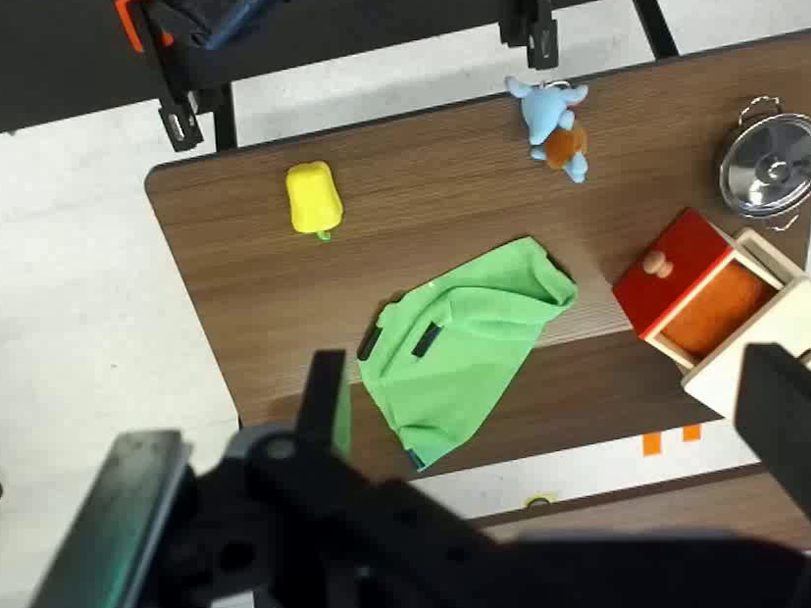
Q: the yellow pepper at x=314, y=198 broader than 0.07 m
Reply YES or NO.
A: NO.
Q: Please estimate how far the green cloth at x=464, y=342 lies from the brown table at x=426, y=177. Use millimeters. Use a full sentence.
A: In the real scene, the green cloth at x=464, y=342 and the brown table at x=426, y=177 are separated by 197 mm, point to point.
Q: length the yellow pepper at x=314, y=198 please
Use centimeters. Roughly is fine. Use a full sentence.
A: The estimate for the length of the yellow pepper at x=314, y=198 is 7 cm.
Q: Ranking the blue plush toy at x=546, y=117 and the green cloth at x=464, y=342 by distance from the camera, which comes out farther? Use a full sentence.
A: Out of the blue plush toy at x=546, y=117 and the green cloth at x=464, y=342, the one further from the camera is the green cloth.
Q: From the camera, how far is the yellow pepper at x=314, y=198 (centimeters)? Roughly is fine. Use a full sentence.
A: The range from the camera to the yellow pepper at x=314, y=198 is 64 cm.
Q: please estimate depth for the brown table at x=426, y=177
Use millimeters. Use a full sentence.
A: The range from the camera to the brown table at x=426, y=177 is 674 mm.
